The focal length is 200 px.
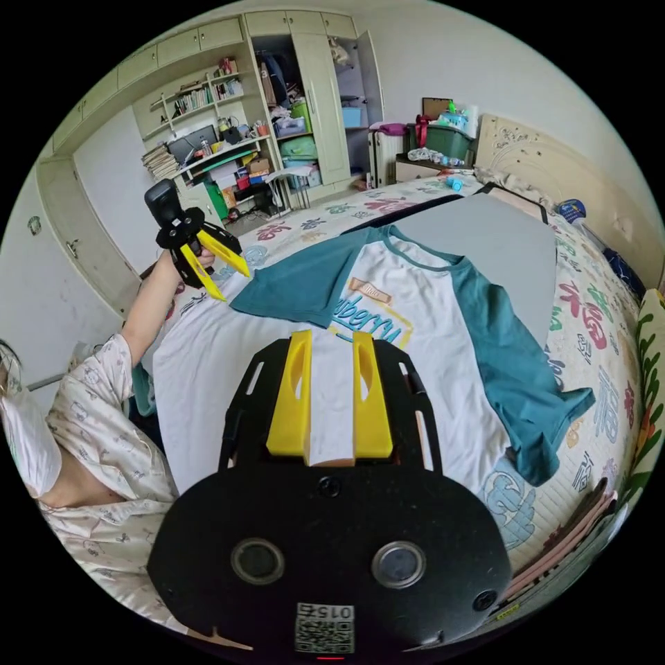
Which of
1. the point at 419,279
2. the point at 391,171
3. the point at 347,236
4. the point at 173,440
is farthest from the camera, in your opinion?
the point at 391,171

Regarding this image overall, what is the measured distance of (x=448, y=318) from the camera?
0.322m

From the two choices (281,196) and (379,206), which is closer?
(379,206)

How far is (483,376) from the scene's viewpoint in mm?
247

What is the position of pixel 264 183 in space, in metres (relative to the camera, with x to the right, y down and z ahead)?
(-0.831, -1.886, 1.893)

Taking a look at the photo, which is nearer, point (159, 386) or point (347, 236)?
point (159, 386)

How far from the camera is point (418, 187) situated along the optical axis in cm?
88.5

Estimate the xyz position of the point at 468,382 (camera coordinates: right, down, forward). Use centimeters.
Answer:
(20.3, 6.6, 24.9)

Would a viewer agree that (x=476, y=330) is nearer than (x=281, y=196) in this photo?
Yes

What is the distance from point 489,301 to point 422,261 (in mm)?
180

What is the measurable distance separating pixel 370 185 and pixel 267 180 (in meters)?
1.357

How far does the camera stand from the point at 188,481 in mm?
224

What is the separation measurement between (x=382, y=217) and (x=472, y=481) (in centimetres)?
75.4

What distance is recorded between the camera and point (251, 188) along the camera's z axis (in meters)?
2.132

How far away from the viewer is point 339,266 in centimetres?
45.7

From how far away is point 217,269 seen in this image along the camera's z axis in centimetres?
58.0

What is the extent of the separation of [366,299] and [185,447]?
0.436m

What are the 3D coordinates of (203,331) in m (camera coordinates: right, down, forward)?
(-0.299, -0.014, 0.401)

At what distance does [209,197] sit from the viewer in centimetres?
168.9

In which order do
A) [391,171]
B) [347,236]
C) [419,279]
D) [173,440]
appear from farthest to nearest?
[391,171]
[347,236]
[419,279]
[173,440]

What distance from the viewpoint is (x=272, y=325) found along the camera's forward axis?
0.378m

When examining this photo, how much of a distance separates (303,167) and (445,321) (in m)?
2.303

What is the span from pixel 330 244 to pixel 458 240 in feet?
1.280
